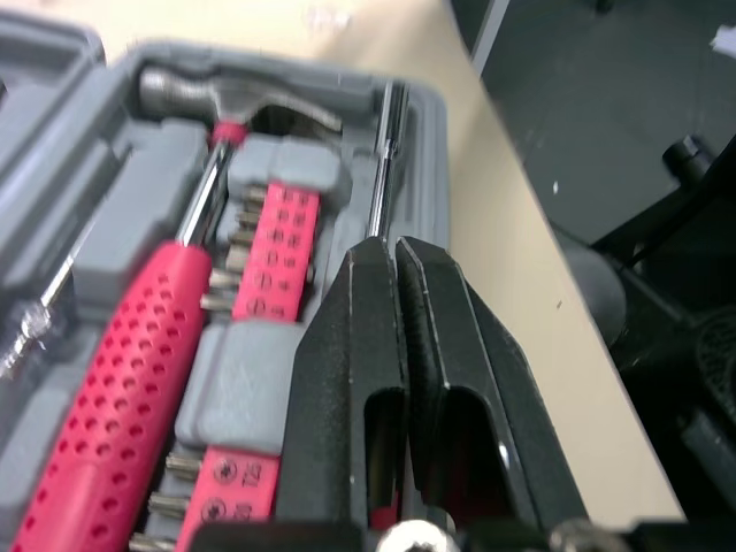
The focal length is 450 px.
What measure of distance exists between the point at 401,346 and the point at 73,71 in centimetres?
15.3

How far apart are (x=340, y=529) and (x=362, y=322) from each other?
26mm

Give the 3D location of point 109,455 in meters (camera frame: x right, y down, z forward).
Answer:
(-0.054, 0.038, 0.093)

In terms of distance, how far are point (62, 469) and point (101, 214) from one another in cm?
6.4

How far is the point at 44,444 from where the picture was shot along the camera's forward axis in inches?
3.64

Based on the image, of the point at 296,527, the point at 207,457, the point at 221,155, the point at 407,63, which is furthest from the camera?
the point at 407,63

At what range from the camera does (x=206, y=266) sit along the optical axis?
123 mm

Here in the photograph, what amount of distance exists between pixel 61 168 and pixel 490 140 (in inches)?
6.29

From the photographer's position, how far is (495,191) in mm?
176

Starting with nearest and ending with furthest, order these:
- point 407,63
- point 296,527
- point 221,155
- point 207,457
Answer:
1. point 296,527
2. point 207,457
3. point 221,155
4. point 407,63

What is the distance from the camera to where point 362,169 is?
15.2cm

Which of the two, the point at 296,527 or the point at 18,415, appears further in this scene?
the point at 18,415

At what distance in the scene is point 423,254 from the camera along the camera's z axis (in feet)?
0.264

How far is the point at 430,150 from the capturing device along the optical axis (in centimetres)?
15.0

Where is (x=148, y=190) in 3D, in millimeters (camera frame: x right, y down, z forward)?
(-63, -24, 128)

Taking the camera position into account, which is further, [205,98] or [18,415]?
[205,98]

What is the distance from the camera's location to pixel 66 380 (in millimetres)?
103

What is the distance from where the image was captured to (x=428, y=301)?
2.68 inches

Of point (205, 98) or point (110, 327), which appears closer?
point (110, 327)

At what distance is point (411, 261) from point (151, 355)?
0.219 ft

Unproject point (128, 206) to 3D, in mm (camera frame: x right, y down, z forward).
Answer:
(-66, -19, 123)

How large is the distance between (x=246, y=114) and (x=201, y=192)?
3.6 cm

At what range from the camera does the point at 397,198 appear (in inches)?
5.57
